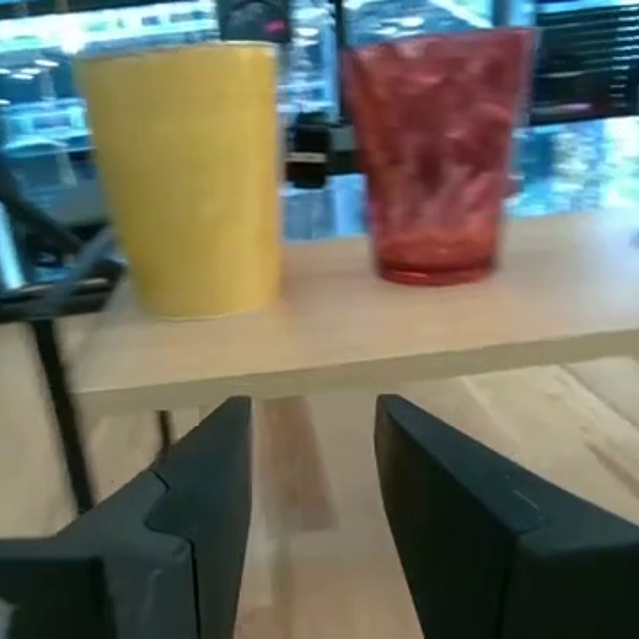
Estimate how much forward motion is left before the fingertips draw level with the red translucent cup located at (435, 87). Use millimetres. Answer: 180 millimetres.
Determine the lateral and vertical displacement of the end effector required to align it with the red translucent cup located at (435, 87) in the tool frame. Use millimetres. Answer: Right: 65 millimetres, then up: 63 millimetres.
